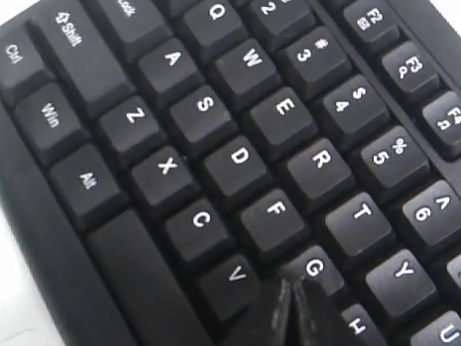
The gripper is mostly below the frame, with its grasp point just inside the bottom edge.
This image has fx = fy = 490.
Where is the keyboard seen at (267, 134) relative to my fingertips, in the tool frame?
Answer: left 0.006 meters; up 0.043 meters; forward 0.037 meters
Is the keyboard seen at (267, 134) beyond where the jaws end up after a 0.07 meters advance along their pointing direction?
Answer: no
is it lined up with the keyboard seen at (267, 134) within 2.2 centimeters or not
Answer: no
